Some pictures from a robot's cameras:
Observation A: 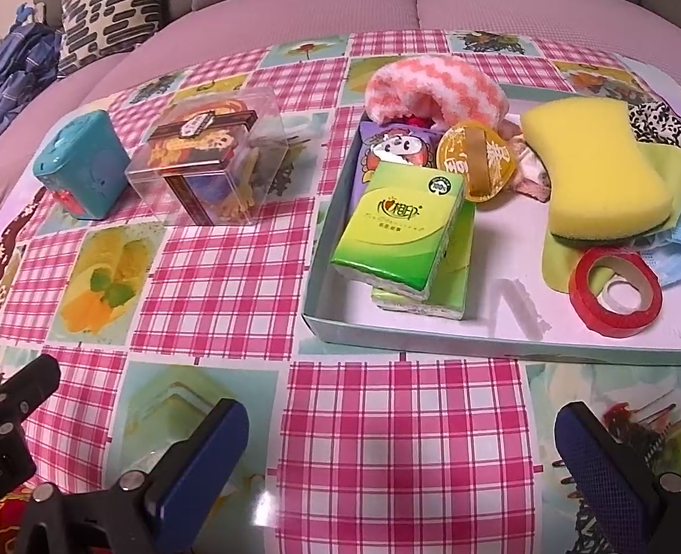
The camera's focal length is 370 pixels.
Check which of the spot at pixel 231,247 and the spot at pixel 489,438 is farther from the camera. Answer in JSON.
{"value": "spot at pixel 231,247"}

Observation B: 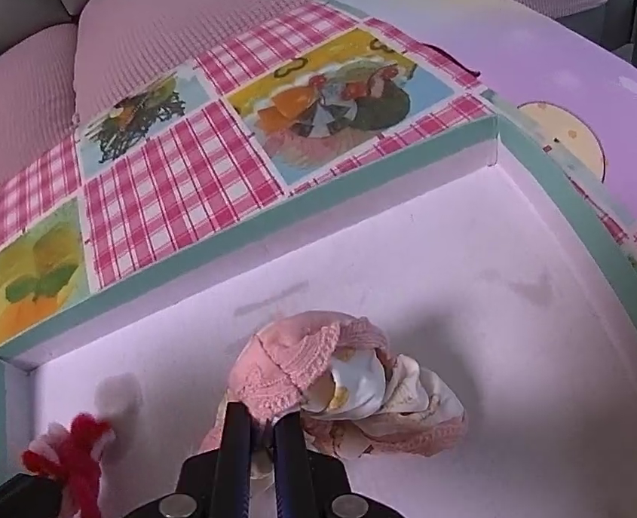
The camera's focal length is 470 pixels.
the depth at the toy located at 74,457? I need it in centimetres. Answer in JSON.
{"value_cm": 16.3}

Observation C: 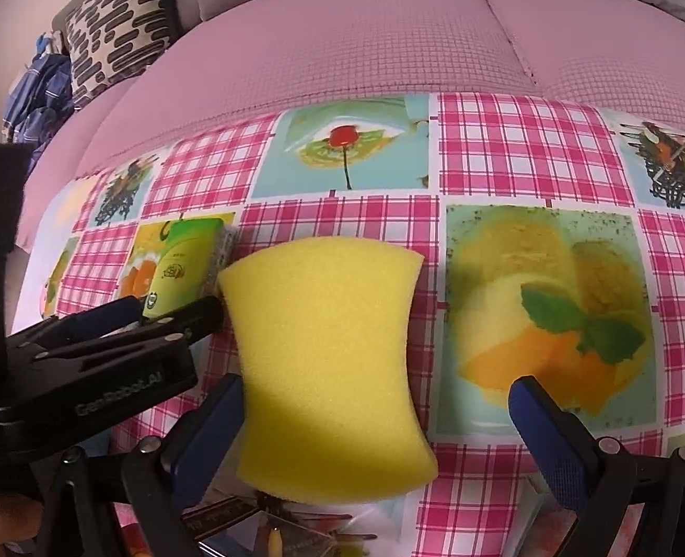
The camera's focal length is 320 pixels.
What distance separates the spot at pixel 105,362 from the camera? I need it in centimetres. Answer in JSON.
{"value_cm": 8.8}

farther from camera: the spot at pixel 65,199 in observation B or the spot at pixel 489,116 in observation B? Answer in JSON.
{"value": "spot at pixel 65,199 in observation B"}

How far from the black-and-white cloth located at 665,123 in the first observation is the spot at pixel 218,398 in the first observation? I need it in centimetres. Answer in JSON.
{"value_cm": 37.9}

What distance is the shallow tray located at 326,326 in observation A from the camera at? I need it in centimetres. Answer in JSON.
{"value_cm": 18.4}

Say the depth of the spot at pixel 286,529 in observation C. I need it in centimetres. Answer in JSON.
{"value_cm": 12.2}

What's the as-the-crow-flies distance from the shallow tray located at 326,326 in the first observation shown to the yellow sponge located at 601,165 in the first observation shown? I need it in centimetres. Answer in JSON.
{"value_cm": 17.3}

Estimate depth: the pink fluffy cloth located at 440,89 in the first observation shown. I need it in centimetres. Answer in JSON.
{"value_cm": 20.8}

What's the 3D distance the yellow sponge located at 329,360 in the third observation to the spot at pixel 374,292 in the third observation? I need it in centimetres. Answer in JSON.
{"value_cm": 2.7}

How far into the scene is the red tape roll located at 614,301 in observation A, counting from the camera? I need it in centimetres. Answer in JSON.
{"value_cm": 17.2}

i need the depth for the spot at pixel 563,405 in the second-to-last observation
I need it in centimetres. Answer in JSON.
{"value_cm": 15.1}

